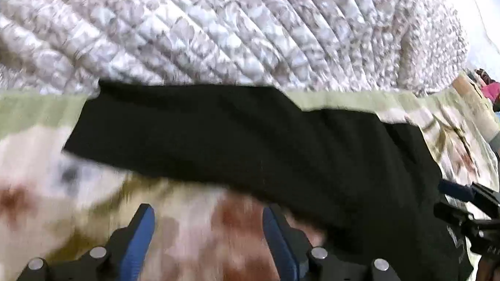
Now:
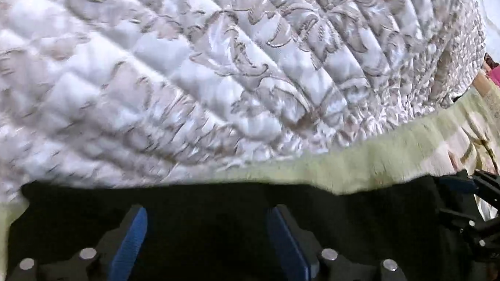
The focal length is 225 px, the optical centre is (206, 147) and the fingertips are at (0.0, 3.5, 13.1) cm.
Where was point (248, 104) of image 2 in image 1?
[244, 51]
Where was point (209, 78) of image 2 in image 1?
[224, 32]
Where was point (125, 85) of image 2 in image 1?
[181, 28]
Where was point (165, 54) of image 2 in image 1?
[203, 17]
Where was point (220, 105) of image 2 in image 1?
[228, 48]
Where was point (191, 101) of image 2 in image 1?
[213, 43]
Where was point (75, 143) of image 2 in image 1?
[144, 57]
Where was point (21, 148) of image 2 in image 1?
[108, 55]
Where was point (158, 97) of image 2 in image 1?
[196, 37]
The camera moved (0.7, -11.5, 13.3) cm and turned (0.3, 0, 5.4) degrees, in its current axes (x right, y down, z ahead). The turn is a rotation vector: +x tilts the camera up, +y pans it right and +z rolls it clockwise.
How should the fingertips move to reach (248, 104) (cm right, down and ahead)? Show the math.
In image 1: (244, 51)
Lens distortion: too large to triangulate
Estimated depth ≈ 19.0 cm
Right of the camera = (x - centre x) * depth / focal length = (248 - 206) * 19.0 / 225 = 3.5 cm
Down from the camera = (y - centre y) * depth / focal length = (104 - 147) * 19.0 / 225 = -3.6 cm
From the fingertips = (right, down, depth) - fingertips = (3.5, -3.6, 19.0) - (0.0, 3.5, 13.1) = (3.5, -7.1, 5.9) cm
Would the fingertips close on that exact spot? no
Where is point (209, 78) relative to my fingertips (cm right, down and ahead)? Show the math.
In image 1: (224, 32)
Lens distortion: too large to triangulate
Estimated depth ≈ 16.7 cm
Right of the camera ≈ 0.2 cm
Down from the camera ≈ -5.3 cm
From the fingertips = (right, down, depth) - fingertips = (0.2, -5.3, 16.7) - (0.0, 3.5, 13.1) = (0.2, -8.8, 3.6) cm
Would the fingertips close on that exact spot? no
